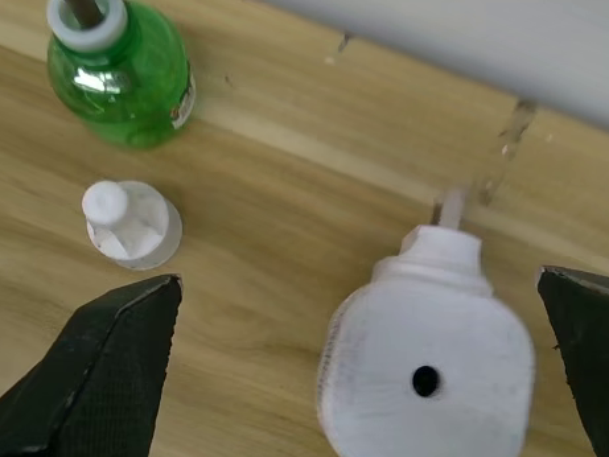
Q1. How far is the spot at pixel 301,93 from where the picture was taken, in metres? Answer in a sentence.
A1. The z-distance from the camera to the spot at pixel 301,93 is 0.198 metres.

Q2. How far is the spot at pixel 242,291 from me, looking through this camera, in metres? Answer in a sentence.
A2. From where the picture was taken, the spot at pixel 242,291 is about 0.184 metres away.

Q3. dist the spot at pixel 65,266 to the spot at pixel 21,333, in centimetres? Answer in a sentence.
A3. The distance of the spot at pixel 65,266 from the spot at pixel 21,333 is about 2.7 centimetres.

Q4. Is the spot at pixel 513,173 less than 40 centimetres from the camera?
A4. yes

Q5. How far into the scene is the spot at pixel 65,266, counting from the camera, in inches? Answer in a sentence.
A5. The camera is separated from the spot at pixel 65,266 by 7.2 inches.

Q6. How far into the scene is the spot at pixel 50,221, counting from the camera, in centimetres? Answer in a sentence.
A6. The distance between the lens and the spot at pixel 50,221 is 18.6 centimetres.

